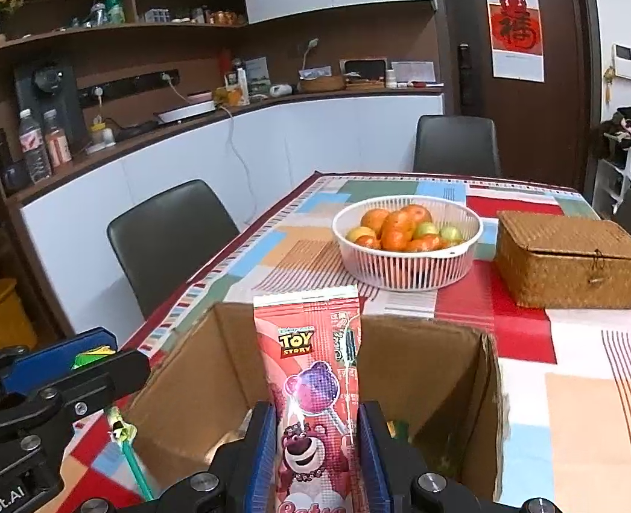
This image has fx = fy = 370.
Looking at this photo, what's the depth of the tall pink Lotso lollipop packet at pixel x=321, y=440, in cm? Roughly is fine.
10cm

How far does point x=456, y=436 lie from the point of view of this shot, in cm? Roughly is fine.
28cm

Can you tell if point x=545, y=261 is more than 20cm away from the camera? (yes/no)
Yes

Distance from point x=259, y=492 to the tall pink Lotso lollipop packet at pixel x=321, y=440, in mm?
34mm

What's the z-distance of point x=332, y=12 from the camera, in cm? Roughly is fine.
178cm

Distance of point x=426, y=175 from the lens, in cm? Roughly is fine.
111cm

